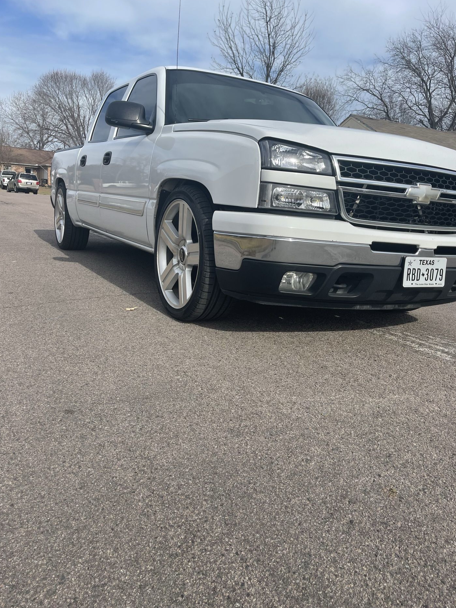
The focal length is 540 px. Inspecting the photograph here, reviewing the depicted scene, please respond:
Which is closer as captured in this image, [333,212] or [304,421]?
[304,421]

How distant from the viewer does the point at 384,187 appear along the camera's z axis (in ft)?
10.1

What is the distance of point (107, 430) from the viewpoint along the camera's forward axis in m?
2.12

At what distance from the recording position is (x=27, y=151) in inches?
3032

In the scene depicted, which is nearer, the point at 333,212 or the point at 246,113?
the point at 333,212

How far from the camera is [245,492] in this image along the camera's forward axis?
175cm

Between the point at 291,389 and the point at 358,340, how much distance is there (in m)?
1.08

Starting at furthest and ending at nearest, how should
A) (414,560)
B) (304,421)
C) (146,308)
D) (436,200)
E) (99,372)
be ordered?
1. (146,308)
2. (436,200)
3. (99,372)
4. (304,421)
5. (414,560)

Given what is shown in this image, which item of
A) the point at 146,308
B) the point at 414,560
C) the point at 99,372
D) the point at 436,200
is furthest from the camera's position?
the point at 146,308

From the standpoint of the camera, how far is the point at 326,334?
3.61 meters

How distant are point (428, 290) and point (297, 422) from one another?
1.49 meters

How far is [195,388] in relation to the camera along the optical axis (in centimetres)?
257

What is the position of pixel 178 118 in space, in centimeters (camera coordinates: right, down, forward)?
(-37, -140, 411)

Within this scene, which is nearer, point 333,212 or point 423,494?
point 423,494

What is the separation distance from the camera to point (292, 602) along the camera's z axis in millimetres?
1309

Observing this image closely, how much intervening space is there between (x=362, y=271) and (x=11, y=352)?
6.52 ft

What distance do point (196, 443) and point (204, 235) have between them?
1.59 m

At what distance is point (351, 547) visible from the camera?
1.51m

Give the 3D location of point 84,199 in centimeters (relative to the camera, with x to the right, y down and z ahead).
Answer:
(-152, -111, 577)

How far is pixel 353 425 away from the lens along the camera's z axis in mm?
2274

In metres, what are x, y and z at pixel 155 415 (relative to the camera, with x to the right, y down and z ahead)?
(-0.31, 0.47, 2.27)

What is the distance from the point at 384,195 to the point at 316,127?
55cm

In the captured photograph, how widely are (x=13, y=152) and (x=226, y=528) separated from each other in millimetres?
82333
